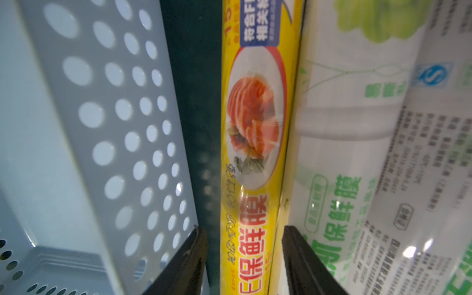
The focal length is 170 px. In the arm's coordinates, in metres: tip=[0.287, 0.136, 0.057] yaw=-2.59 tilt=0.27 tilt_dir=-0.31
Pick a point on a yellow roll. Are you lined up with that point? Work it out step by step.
Yellow roll: at (255, 123)
Where the gripper would land: (241, 233)
Error right in the image ≈ 0.007 m
Error up in the image ≈ 0.063 m
Image right, in the arm's axes = (cos(yaw), sin(yaw)) = (cos(-2.59), sin(-2.59)) = (-0.852, -0.524)
Image up, in the arm's axes = (-sin(yaw), cos(yaw)) = (0.524, -0.852)
Move = error right × image right + error up × image up = 0.007 × (-0.852, -0.524) + 0.063 × (0.524, -0.852) = (0.027, -0.057) m
Target = tip + move = (0.287, 0.136) + (0.027, -0.057) = (0.314, 0.079) m
Length of the move = √(0.027² + (-0.057)²) = 0.063 m
Lined up (within 0.02 m)? 0.063 ≥ 0.02, so no
